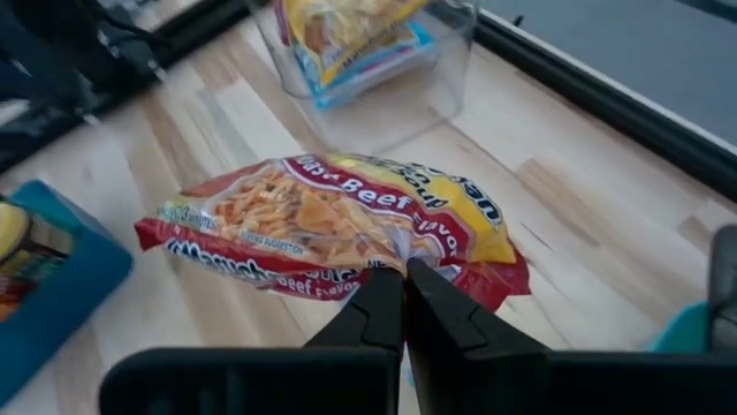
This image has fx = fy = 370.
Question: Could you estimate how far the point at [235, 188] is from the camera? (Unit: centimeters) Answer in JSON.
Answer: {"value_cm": 14.2}

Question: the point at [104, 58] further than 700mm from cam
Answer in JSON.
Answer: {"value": false}

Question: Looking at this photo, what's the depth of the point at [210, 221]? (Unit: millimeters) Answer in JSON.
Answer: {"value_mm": 131}

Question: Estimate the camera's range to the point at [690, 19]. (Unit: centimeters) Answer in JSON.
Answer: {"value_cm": 146.5}

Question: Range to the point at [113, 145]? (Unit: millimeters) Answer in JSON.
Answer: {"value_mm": 469}

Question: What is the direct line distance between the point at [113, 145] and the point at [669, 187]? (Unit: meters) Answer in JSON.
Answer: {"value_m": 0.594}

